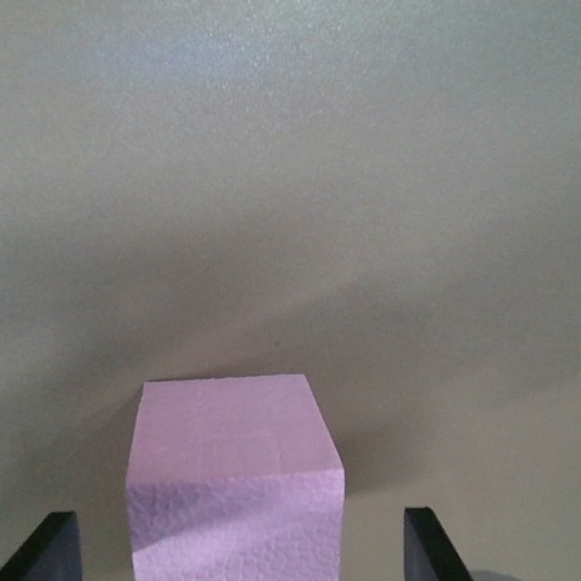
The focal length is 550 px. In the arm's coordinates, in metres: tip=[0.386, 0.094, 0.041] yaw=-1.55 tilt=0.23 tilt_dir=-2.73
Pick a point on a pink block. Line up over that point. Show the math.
Pink block: at (234, 527)
Spot straight below the gripper: (243, 516)
Offset right in the picture ~ -0.003 m
Offset up in the picture ~ 0.008 m
Picture right, in the arm's axes = (cos(yaw), sin(yaw)) = (cos(-1.55), sin(-1.55)) = (0.021, -1.000)
Picture up, in the arm's axes = (-sin(yaw), cos(yaw)) = (1.000, 0.021)
Move = offset right * picture right + offset up * picture up = -0.003 * (0.021, -1.000) + 0.008 * (1.000, 0.021) = (0.008, 0.003) m
New position = tip + move = (0.386, 0.094) + (0.008, 0.003) = (0.394, 0.097) m
Length of the move = sqrt(0.008**2 + 0.003**2) = 0.009 m
Already lined up (within 0.02 m)? 0.009 < 0.02, so yes
